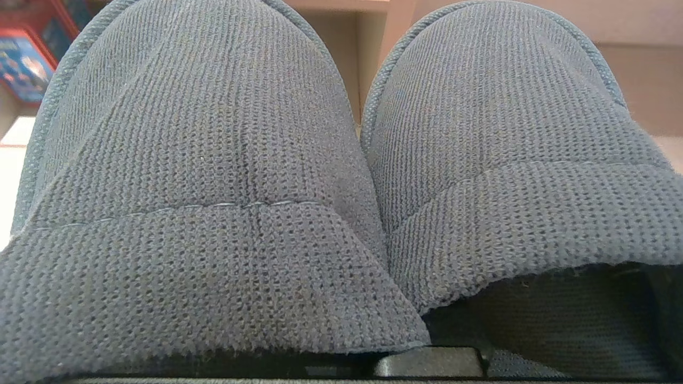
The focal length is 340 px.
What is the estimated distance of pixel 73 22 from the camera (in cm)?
73.3

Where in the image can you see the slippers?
[342, 176]
